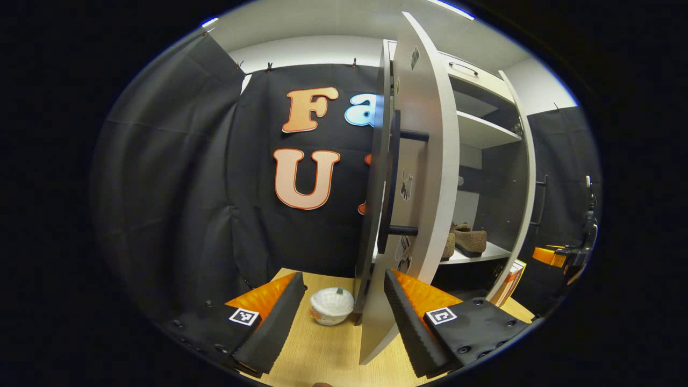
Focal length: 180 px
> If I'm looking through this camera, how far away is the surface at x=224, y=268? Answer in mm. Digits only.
674
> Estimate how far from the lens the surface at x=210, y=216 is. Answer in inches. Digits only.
25.6
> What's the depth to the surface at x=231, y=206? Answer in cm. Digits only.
76.5
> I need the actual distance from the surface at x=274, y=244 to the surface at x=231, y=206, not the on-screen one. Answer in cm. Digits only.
32.9
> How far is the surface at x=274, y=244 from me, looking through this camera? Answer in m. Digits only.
0.845
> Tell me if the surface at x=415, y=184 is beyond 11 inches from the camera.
No
